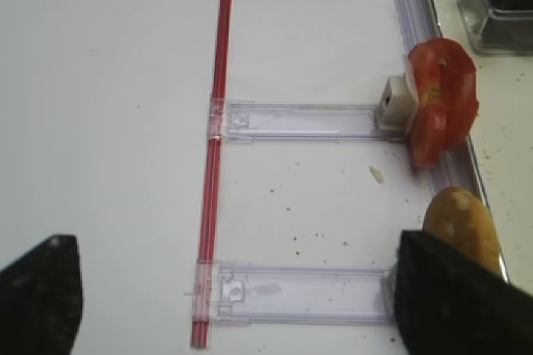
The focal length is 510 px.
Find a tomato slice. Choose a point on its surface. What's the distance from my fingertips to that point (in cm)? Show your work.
Where the fingertips would meet: at (240, 267), depth ≈ 12.1 cm
Tomato slice: at (427, 132), depth ≈ 34.5 cm
Forward = object depth − fingertip depth = 34.5 − 12.1 = 22.4 cm
Right of the fingertips ≈ 12.8 cm
Down from the fingertips ≈ -4.0 cm
Total distance = √(forward² + right² + down²) = √(22.4² + 12.8² + (-4.0)²) = 26.1 cm
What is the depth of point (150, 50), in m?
0.46
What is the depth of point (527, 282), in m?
0.33
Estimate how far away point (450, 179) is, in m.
0.37
